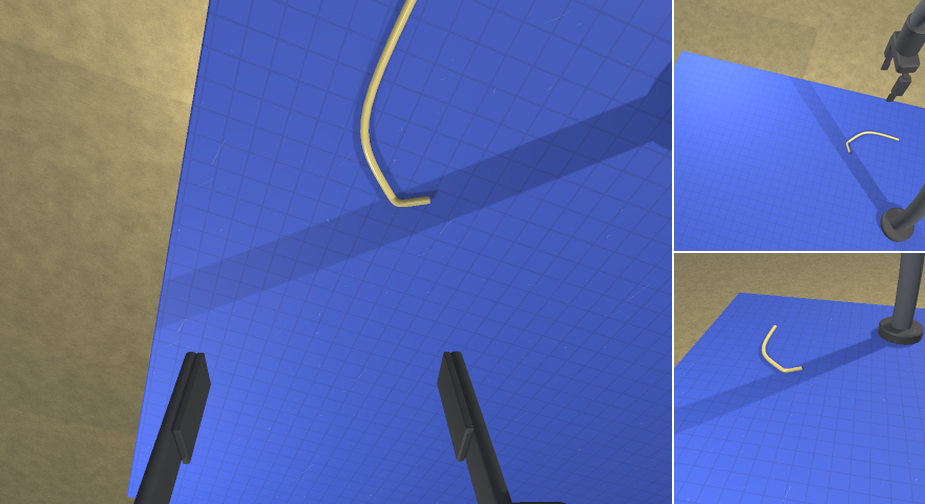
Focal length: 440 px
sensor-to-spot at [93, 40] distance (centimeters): 117.9
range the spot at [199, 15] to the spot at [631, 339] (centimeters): 117.3
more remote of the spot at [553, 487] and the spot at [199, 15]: spot at [199, 15]
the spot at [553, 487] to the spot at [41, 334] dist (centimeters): 189.6
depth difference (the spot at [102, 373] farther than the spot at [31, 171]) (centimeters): 51.4
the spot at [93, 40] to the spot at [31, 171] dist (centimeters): 49.3
